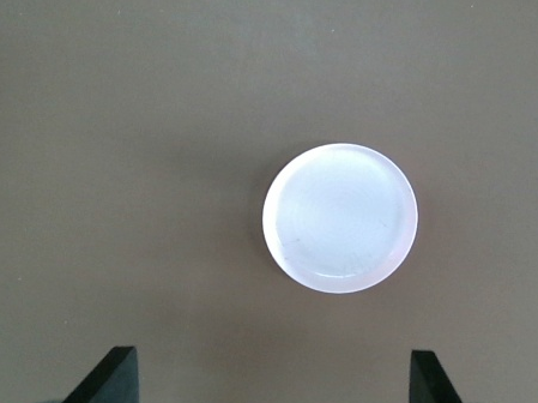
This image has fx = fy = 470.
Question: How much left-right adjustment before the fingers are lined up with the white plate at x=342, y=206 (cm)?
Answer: Right: 5.5 centimeters.

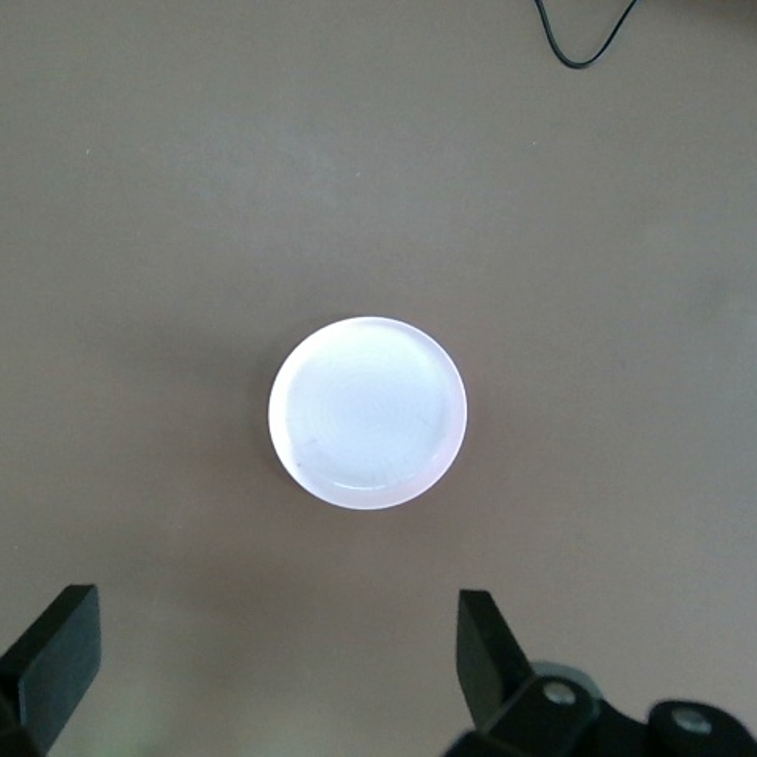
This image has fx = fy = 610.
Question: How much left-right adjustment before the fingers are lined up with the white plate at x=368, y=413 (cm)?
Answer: Right: 5.7 centimeters.

